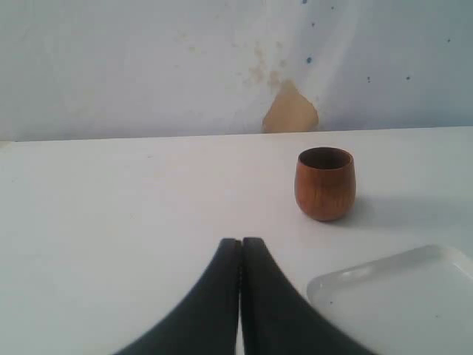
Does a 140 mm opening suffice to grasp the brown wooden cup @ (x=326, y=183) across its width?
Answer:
Yes
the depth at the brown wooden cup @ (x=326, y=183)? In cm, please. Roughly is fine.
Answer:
Approximately 42 cm
